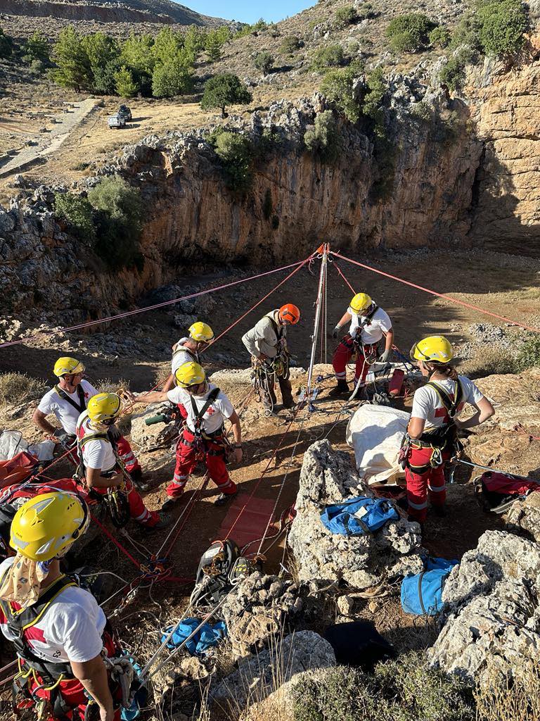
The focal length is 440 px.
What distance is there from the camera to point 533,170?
23703 mm

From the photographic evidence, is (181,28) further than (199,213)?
Yes

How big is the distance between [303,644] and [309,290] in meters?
19.0

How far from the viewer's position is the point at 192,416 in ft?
16.1

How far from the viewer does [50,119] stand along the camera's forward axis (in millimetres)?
24984

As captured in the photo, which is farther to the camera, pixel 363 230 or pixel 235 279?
pixel 363 230

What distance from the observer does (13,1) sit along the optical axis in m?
51.4

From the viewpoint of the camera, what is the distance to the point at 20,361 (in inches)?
385

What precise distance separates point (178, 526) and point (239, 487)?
0.95 m

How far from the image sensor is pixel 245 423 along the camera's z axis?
282 inches

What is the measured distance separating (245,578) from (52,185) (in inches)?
582

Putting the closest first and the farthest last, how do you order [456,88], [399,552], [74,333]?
1. [399,552]
2. [74,333]
3. [456,88]

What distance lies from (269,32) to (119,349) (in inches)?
1501

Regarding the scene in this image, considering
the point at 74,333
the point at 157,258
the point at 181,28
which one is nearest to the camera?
the point at 74,333

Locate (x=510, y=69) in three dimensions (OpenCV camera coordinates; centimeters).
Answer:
(1214, -1466, 2244)

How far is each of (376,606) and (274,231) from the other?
19.2 meters

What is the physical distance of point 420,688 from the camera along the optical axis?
8.06 ft

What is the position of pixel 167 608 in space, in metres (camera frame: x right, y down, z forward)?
(-0.91, 2.21, 3.97)

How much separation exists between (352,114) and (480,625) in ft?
77.2

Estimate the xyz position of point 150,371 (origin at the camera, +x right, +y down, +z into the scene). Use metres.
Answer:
(-2.80, 0.26, 10.45)

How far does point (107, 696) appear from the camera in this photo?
2.45 m

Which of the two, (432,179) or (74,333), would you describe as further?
(432,179)

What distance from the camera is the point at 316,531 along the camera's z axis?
3.98 m
